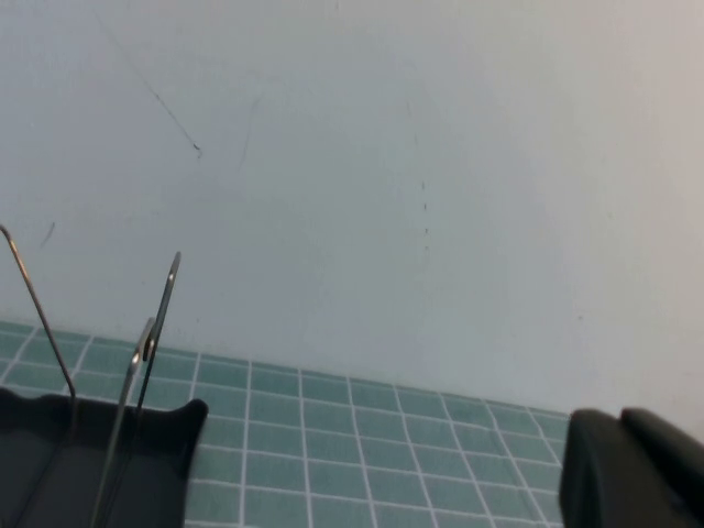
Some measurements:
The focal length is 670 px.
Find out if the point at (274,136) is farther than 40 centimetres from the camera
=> Yep
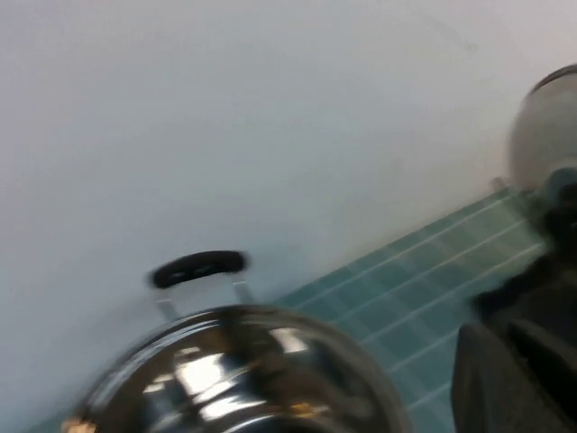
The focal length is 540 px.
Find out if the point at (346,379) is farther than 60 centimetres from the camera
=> Nope
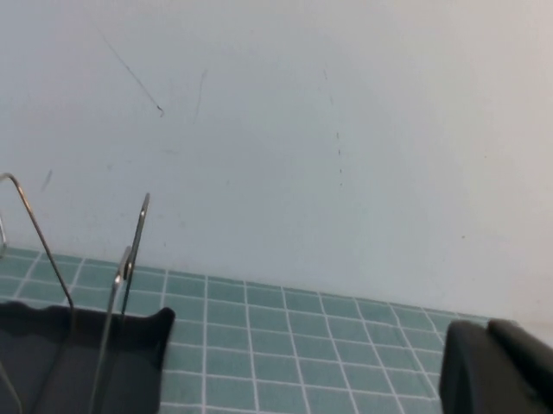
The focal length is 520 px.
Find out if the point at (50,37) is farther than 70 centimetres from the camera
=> Nope
